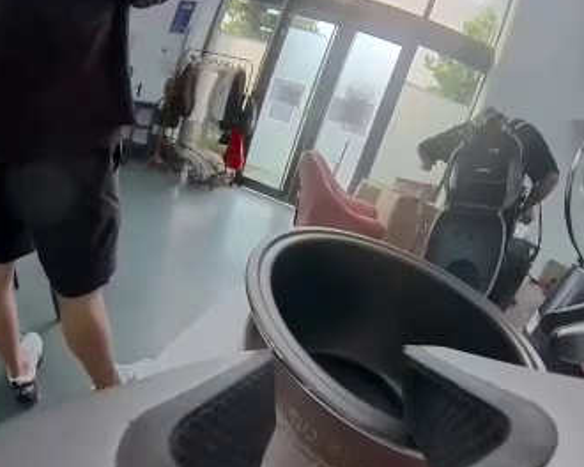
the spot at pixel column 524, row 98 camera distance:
205.3 cm
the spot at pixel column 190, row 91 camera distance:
295.6 cm
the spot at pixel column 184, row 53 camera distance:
288.2 cm
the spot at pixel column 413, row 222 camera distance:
180.1 cm
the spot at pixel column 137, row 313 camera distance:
131.5 cm
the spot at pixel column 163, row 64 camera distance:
307.2 cm
